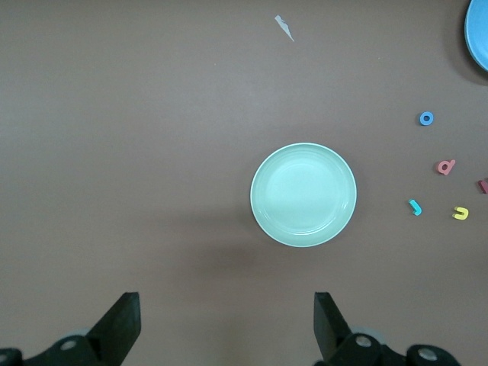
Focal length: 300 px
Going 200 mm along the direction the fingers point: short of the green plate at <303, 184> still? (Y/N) Y.
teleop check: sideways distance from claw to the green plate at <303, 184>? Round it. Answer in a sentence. Lining my fingers up with the green plate at <303, 184> takes a sideways move of 0.12 m to the right.
